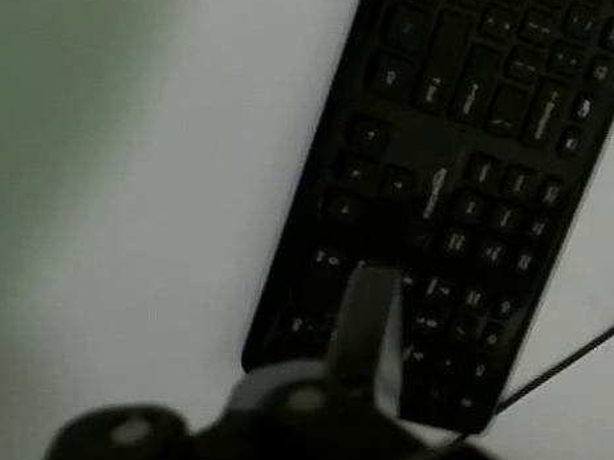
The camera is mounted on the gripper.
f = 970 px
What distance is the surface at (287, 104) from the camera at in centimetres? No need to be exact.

around 46 centimeters

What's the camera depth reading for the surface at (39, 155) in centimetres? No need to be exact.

around 46 centimeters

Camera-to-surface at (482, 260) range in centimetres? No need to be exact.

around 48 centimeters

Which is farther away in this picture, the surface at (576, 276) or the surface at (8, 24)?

the surface at (576, 276)

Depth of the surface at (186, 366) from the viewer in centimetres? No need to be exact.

around 51 centimeters

